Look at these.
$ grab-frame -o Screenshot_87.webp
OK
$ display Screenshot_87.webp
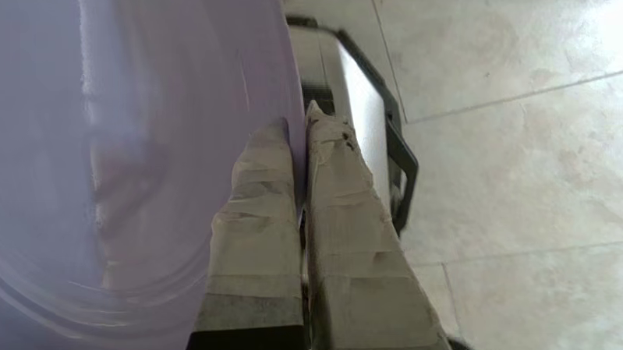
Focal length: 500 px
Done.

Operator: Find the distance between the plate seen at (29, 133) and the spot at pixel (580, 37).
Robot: The spot at pixel (580, 37) lies at a distance from the plate seen at (29, 133) of about 99.9 cm.
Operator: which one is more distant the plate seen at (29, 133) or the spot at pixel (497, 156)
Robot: Comparing the plate seen at (29, 133) with the spot at pixel (497, 156), the object at greater depth is the spot at pixel (497, 156).
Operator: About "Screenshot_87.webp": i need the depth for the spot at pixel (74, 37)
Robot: Seen from the camera, the spot at pixel (74, 37) lies at a depth of 16.9 cm.
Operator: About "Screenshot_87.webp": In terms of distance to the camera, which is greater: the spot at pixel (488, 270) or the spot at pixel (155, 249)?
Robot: Measured from the camera, the farther of the spot at pixel (488, 270) and the spot at pixel (155, 249) is the spot at pixel (488, 270).
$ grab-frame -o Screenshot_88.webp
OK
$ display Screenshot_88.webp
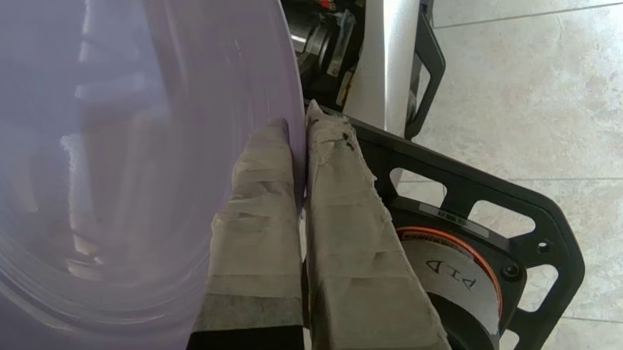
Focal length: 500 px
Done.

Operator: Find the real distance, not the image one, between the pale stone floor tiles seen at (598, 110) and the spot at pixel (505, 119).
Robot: The straight-line distance between the pale stone floor tiles seen at (598, 110) and the spot at pixel (505, 119) is 15.6 cm.
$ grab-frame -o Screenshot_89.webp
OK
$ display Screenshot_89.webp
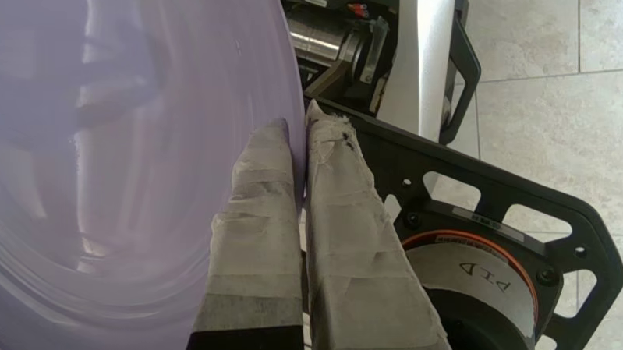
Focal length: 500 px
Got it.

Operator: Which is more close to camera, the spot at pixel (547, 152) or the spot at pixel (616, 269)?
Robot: Between the spot at pixel (547, 152) and the spot at pixel (616, 269), the one that comes first in depth is the spot at pixel (616, 269).
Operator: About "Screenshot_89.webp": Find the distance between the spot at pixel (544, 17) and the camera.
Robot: Looking through the camera, the spot at pixel (544, 17) is about 96.6 cm away.
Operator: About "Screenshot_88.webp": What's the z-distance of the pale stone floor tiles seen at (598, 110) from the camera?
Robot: The pale stone floor tiles seen at (598, 110) appear at a camera distance of 98.7 cm.
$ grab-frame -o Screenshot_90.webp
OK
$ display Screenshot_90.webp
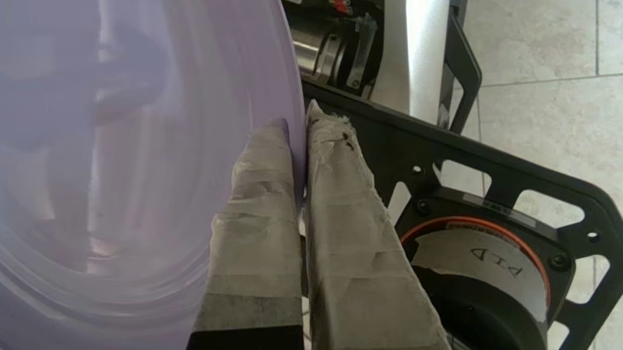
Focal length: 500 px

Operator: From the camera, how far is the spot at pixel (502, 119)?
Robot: In camera coordinates, the spot at pixel (502, 119) has a depth of 93.4 cm.
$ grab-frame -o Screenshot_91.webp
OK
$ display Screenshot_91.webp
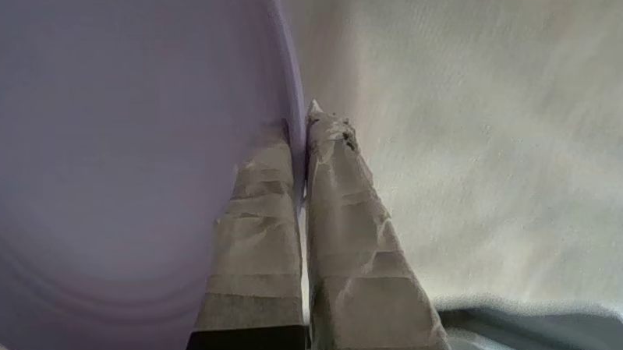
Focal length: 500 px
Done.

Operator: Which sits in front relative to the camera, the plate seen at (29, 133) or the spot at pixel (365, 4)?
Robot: Between the spot at pixel (365, 4) and the plate seen at (29, 133), the nearer to the camera turns out to be the spot at pixel (365, 4).
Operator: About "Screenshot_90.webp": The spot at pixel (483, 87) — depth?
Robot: The spot at pixel (483, 87) sits 92.4 cm from the camera.
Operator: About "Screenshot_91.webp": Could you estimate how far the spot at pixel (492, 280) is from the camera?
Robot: The camera's distance to the spot at pixel (492, 280) comes out to 17.7 cm.
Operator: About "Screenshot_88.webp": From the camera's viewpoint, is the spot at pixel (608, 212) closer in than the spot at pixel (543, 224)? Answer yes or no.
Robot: no
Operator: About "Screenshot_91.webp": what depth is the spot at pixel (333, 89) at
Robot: The depth of the spot at pixel (333, 89) is 15.1 cm.
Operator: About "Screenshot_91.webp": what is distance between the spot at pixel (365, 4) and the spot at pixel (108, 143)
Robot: Measured in 3D, the distance from the spot at pixel (365, 4) to the spot at pixel (108, 143) is 11.1 cm.
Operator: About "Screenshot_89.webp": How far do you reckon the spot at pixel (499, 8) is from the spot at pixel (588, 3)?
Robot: The estimated distance from the spot at pixel (588, 3) to the spot at pixel (499, 8) is 14.3 cm.
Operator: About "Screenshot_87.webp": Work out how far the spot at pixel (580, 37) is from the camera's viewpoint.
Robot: The spot at pixel (580, 37) appears at a camera distance of 95.3 cm.
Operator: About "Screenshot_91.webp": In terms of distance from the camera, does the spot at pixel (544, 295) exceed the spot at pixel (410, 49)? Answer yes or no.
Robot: yes
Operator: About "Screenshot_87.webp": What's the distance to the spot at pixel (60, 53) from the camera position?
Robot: The spot at pixel (60, 53) lies at roughly 17.2 cm from the camera.
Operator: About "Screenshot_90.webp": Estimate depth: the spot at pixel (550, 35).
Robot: Measured from the camera, the spot at pixel (550, 35) is 85.3 cm away.
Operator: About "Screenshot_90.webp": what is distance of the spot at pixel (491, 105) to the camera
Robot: The depth of the spot at pixel (491, 105) is 93.2 cm.
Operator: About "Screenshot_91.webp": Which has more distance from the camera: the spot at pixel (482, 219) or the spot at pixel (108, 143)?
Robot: Between the spot at pixel (108, 143) and the spot at pixel (482, 219), the one lying at greater depth is the spot at pixel (108, 143).
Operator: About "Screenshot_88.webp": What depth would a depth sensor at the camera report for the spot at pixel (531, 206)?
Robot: The spot at pixel (531, 206) appears at a camera distance of 31.6 cm.
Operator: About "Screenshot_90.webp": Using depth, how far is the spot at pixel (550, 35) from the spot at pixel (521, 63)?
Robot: The 3D distance between the spot at pixel (550, 35) and the spot at pixel (521, 63) comes to 6.0 cm.
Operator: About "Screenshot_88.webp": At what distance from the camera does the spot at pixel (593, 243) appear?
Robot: Judging by eye, the spot at pixel (593, 243) is 108.4 cm from the camera.
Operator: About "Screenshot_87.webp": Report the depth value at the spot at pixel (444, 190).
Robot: From where the picture was taken, the spot at pixel (444, 190) is about 112.4 cm away.
